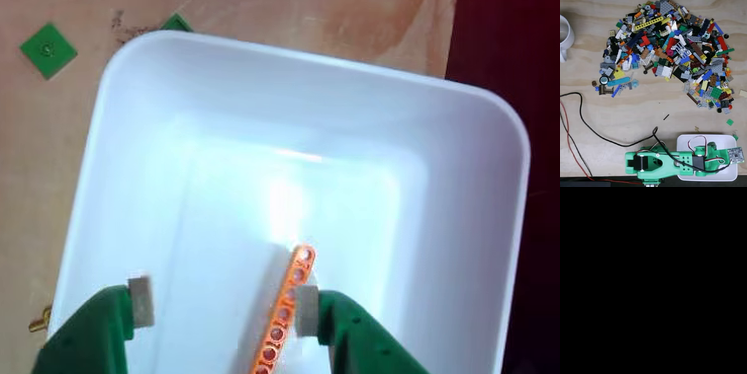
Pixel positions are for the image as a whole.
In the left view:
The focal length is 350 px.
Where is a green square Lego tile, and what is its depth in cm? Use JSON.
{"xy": [49, 50], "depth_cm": 25.9}
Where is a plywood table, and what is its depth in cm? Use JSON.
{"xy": [6, 162], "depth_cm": 25.6}
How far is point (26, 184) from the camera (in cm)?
25.7
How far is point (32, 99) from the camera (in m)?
0.26
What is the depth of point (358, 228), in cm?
25.2
